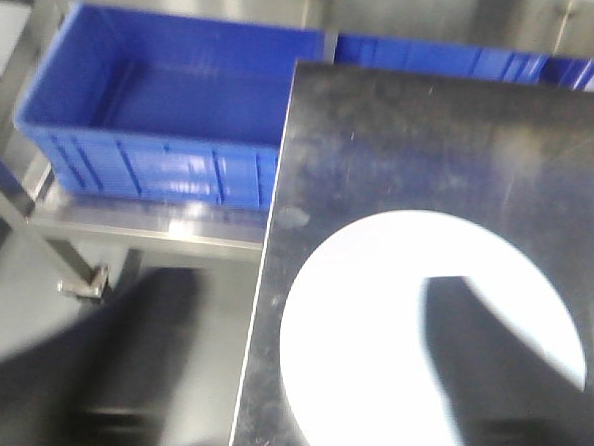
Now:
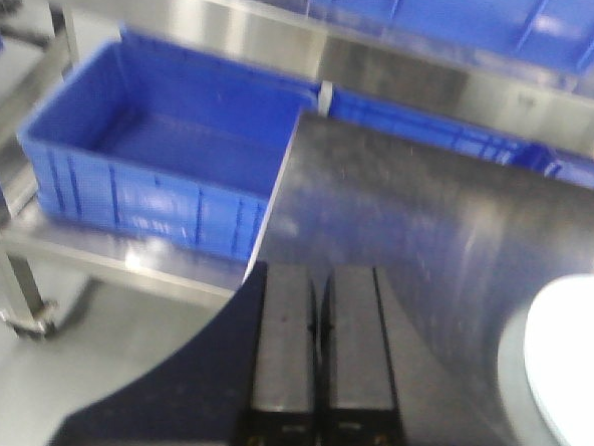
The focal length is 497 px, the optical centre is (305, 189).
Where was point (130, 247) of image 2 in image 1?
[160, 214]
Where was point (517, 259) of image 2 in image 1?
[566, 209]
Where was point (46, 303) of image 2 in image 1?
[97, 269]
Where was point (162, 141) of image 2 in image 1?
[169, 92]
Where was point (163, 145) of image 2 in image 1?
[171, 96]
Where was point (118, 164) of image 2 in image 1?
[124, 136]
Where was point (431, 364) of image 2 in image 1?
on the gripper
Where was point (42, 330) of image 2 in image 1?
[98, 296]
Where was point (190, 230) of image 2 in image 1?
[213, 188]
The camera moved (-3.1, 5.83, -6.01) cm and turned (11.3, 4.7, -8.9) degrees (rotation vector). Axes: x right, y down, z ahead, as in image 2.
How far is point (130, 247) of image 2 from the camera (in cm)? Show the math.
Same point in image 1: (160, 214)
Lens distortion: small
Corrected for the turn = (160, 214) rotated by (-11.3, -4.7, 8.9) degrees = (100, 289)
Shift in y = 289 − 247 = 42 px
Pixels from centre = 289 − 189 = 100 px
Depth = (focal length × move down − pixels from centre × move ahead) / shift = (497 × 5.83 − 100 × (-6.01)) / 42 = (2897.51 − (-601)) / 42 = 3498.51 / 42 = 83.3 cm
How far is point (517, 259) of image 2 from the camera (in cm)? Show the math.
Same point in image 1: (566, 209)
Lens distortion: small
Corrected for the turn = (566, 209) rotated by (-11.3, -4.7, 8.9) degrees = (510, 344)
Shift in y = 344 − 259 = 85 px
Pixels from centre = 344 − 189 = 155 px
Depth = (focal length × move down − pixels from centre × move ahead) / shift = (497 × 5.83 − 155 × (-6.01)) / 85 = (2897.51 − (-931.55)) / 85 = 3829.06 / 85 = 45.0 cm
